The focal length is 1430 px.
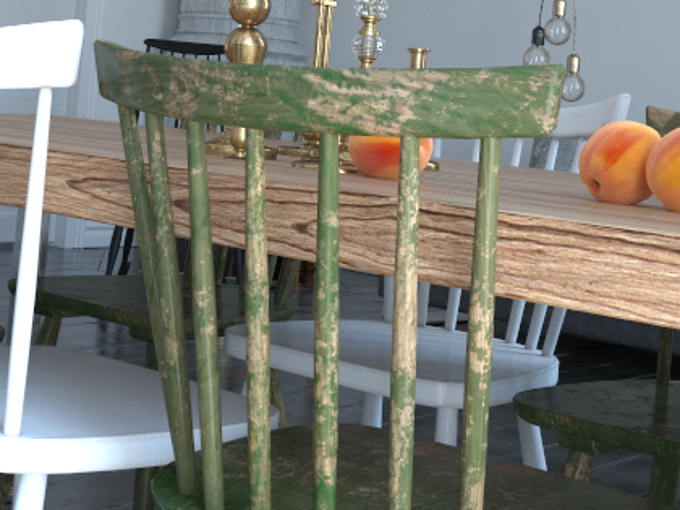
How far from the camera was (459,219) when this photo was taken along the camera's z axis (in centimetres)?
110

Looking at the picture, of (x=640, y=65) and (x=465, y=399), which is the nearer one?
(x=465, y=399)

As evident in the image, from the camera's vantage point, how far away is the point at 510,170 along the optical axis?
2.09m

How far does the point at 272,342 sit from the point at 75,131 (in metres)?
0.44

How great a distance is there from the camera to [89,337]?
14.8 ft

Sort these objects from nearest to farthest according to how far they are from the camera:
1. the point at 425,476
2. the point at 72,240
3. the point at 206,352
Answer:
the point at 206,352
the point at 425,476
the point at 72,240

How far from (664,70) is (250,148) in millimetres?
5230

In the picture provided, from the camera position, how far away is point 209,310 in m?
1.17

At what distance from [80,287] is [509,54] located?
173 inches

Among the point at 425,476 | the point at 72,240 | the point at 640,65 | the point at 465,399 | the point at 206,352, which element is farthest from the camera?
the point at 72,240

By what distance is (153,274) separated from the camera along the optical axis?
1.27m

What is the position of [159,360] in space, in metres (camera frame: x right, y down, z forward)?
(-0.16, 0.09, 1.29)

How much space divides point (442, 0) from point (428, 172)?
198 inches

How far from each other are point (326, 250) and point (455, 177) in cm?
70

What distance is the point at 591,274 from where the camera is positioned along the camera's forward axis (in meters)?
1.04

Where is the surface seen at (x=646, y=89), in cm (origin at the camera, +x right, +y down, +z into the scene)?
(129, -70, 614)

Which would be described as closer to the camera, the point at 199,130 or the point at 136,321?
the point at 199,130

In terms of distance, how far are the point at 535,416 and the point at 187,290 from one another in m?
0.87

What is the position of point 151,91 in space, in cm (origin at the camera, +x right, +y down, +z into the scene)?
(-16, -13, 118)

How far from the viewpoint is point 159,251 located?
121 cm

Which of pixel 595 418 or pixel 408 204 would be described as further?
pixel 595 418

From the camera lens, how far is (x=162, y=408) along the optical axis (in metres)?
1.58

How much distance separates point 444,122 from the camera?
1024 mm
